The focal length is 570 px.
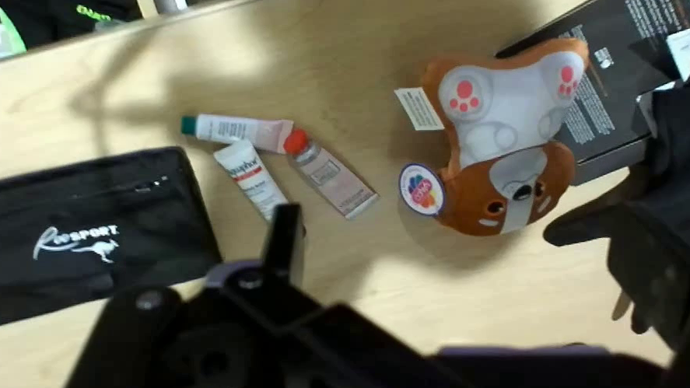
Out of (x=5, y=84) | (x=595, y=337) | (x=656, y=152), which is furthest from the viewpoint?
(x=595, y=337)

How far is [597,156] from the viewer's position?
406mm

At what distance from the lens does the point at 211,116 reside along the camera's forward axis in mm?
356

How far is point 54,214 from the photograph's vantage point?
1.190ft

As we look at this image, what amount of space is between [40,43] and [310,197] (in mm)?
289

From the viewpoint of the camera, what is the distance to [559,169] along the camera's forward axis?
14.47 inches

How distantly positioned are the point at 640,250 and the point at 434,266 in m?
0.308

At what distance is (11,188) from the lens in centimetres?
35.2

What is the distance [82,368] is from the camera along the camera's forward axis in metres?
0.092

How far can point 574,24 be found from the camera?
0.347m

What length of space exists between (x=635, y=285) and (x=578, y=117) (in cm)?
26.5

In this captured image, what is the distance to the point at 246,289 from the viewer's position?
0.372 feet

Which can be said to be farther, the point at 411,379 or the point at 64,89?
the point at 64,89

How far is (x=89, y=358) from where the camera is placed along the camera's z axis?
9.4 cm

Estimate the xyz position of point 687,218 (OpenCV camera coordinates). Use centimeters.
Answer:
(24.3, 1.8, 40.3)

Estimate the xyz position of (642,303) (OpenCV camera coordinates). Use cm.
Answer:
(7.5, 2.8, 14.5)

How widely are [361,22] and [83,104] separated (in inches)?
6.92

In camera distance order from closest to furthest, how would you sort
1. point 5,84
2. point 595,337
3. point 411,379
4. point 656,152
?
point 411,379, point 5,84, point 656,152, point 595,337

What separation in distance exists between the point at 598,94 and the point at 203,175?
268 millimetres

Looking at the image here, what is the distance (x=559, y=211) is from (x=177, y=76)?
295 mm

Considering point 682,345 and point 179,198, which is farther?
point 179,198

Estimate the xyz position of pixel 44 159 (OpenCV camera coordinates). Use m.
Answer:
(-0.188, -0.022, 0.360)

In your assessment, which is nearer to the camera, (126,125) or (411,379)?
(411,379)
